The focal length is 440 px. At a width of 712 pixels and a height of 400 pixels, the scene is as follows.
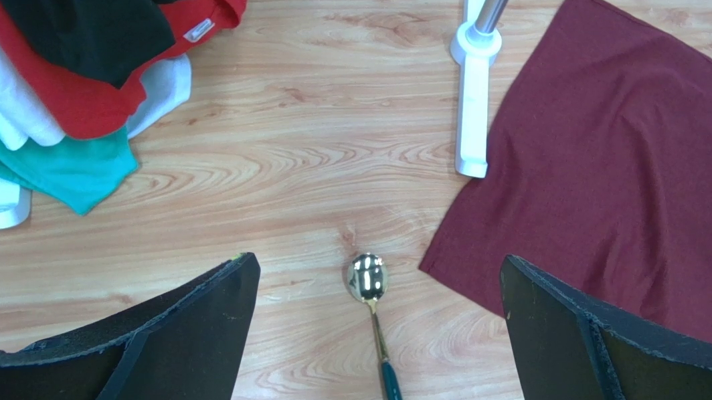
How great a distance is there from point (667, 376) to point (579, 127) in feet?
1.728

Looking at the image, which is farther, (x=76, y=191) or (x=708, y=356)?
(x=76, y=191)

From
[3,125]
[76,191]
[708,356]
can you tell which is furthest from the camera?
[76,191]

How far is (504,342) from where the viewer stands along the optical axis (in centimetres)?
41.5

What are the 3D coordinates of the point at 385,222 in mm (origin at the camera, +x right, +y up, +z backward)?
(32, -23, -450)

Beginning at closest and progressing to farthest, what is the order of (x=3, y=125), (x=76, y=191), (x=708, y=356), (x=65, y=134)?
(x=708, y=356)
(x=3, y=125)
(x=65, y=134)
(x=76, y=191)

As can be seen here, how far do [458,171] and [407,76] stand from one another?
141 mm

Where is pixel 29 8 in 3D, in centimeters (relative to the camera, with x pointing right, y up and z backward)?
(-20.5, 12.1, -28.8)

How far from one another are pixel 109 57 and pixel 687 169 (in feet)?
2.031

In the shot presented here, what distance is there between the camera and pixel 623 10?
60.6 cm

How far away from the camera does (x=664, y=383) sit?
60 millimetres

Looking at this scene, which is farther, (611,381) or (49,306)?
(49,306)

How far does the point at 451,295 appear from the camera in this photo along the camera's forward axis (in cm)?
42.8

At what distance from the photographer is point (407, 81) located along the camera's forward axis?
52.1 centimetres

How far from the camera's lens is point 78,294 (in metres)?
0.396

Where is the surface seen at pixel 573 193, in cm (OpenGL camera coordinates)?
(25.0, 0.7, -48.3)

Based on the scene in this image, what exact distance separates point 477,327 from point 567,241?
5.66 inches

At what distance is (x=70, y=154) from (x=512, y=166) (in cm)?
44.6

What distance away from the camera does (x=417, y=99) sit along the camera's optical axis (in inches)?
20.19

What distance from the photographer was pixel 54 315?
388mm

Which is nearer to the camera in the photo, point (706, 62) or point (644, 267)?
point (644, 267)

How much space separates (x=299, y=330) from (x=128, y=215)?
19.9 cm

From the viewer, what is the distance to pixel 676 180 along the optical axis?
1.658 feet
